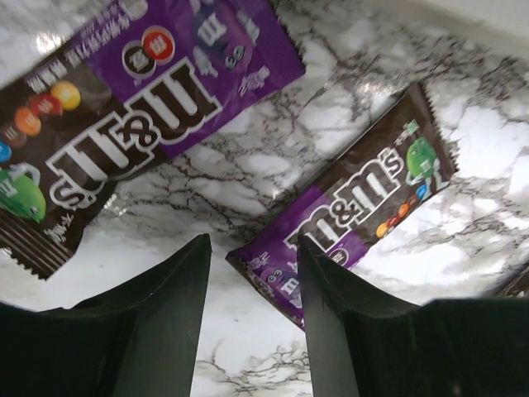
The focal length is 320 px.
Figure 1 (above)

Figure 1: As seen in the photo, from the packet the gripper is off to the left.
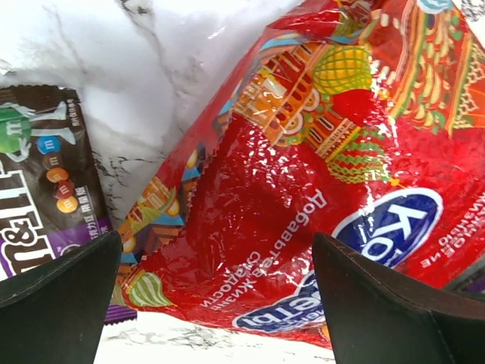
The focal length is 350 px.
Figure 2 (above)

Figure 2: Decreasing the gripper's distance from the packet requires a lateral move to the right.
